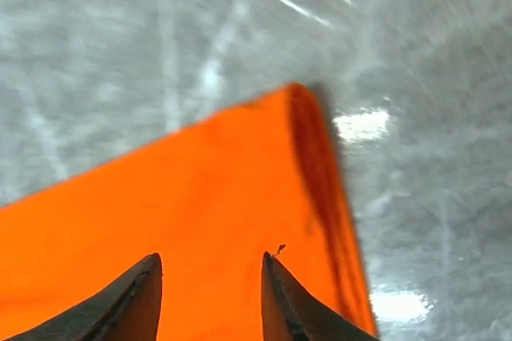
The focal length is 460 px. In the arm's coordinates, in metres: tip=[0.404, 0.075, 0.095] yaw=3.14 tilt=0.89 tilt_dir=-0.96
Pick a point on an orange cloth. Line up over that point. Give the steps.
Orange cloth: pixel (244, 183)
Spot straight below the gripper: (314, 225)
Error right in the picture ≈ -0.037 m
Error up in the picture ≈ 0.016 m
Picture right, in the arm's axes = (cos(yaw), sin(yaw)) = (cos(3.14), sin(3.14)) = (-1.000, 0.002)
Picture up, in the arm's axes = (-sin(yaw), cos(yaw)) = (-0.002, -1.000)
Move = error right · picture right + error up · picture up = -0.037 · (-1.000, 0.002) + 0.016 · (-0.002, -1.000) = (0.037, -0.016) m
Goal = tip + move = (0.404, 0.075) + (0.037, -0.016) = (0.441, 0.059) m
Length of the move = √(0.037² + (-0.016)²) = 0.040 m
Already lined up (within 0.02 m)? 0.040 ≥ 0.02, so no
